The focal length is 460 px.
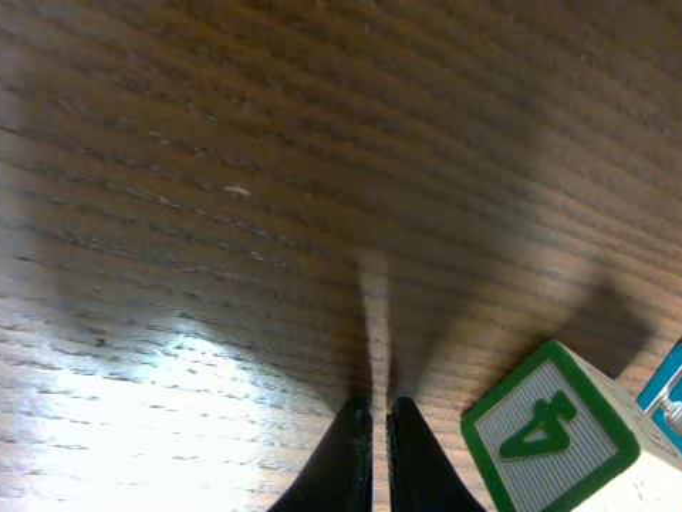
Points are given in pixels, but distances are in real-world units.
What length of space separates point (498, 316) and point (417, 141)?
4.1 centimetres

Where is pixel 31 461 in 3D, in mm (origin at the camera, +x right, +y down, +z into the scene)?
(-55, 37, 86)

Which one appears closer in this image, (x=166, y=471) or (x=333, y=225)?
(x=333, y=225)

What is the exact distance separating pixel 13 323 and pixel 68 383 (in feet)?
0.045

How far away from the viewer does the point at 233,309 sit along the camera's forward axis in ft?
0.252

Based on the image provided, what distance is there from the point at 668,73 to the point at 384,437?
8.8cm

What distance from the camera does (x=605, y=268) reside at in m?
0.088

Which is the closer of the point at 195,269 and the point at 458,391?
the point at 195,269

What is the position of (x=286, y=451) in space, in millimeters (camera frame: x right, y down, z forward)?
(-11, 41, 98)

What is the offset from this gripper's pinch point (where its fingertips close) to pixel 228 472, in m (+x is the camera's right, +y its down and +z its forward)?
(-0.030, 0.011, 0.003)

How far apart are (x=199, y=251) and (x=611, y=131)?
0.224 ft

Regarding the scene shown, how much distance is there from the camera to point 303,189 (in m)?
0.068

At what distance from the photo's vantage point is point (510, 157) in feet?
0.234

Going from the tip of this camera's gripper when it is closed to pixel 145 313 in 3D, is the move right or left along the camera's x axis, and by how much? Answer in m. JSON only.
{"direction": "left", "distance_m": 0.037}

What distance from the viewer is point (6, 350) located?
0.073 m

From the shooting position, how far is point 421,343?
3.51 inches

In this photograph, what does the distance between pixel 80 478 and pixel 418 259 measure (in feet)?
0.249

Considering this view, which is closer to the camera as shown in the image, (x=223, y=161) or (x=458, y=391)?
(x=223, y=161)

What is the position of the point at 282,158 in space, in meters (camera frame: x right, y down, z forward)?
(-0.008, -0.014, 0.065)

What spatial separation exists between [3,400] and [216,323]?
0.117 ft

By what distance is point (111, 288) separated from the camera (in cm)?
7.1

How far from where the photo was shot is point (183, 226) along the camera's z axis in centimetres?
6.8

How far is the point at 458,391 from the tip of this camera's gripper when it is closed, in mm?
19

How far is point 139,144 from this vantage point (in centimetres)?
6.1
